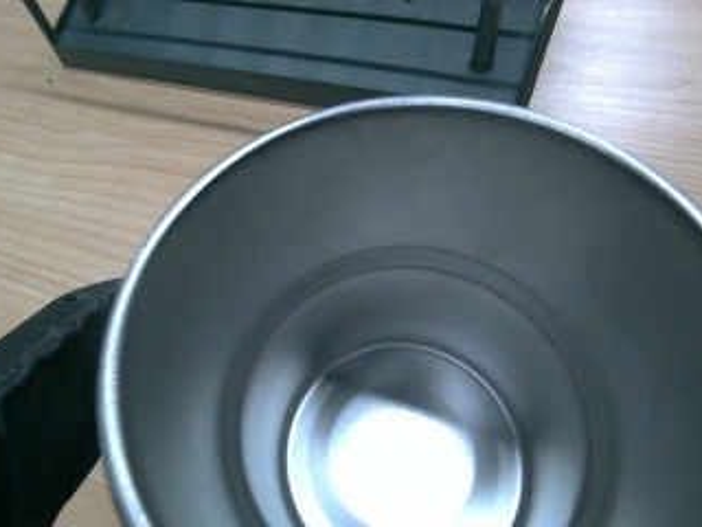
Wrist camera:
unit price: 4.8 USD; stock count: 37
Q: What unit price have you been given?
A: The unit price I've been given is 4.8 USD.
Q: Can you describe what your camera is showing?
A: I see the inside of an empty, shiny metal cup over a light wood-grain surface, with a dark rack or tray behind it and something black at the left edge.
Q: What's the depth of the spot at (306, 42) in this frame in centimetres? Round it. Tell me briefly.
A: 20cm, roughly.
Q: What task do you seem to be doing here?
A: I seem to be handling or looking into a metal cup over a wooden surface, though the exact task isn't clear.
